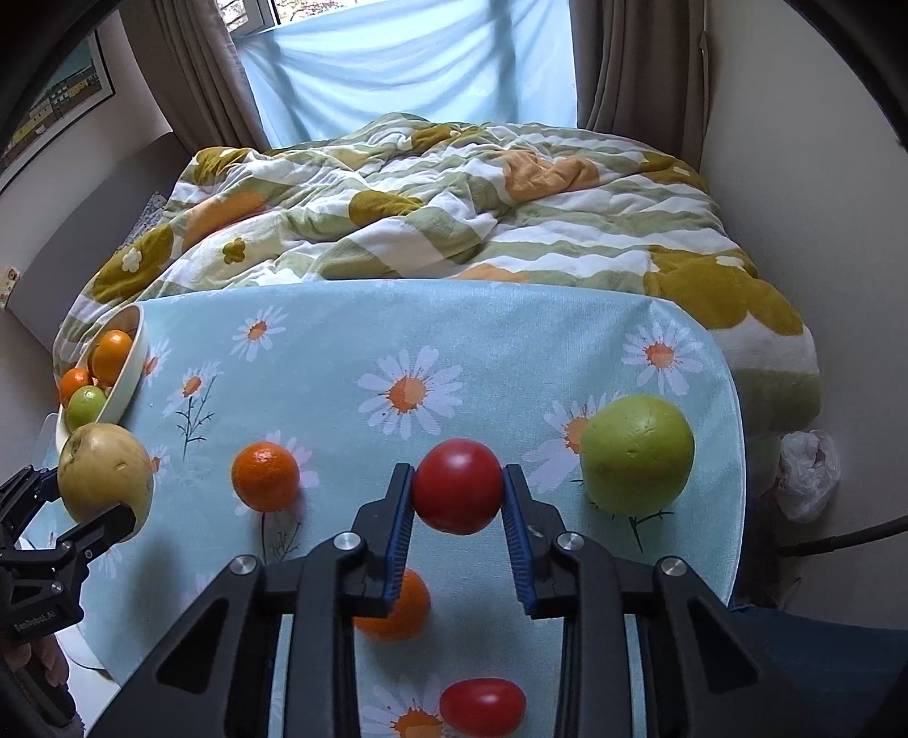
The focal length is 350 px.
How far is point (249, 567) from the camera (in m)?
0.06
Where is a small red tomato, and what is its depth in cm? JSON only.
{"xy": [458, 485], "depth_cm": 10.3}
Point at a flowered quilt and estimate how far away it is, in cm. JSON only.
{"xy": [556, 211], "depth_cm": 58.9}
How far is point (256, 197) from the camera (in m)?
0.70
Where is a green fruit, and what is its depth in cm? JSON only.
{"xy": [638, 441], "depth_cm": 11.6}
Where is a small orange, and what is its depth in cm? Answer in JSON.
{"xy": [266, 470], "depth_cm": 14.8}
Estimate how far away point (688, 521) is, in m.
0.13
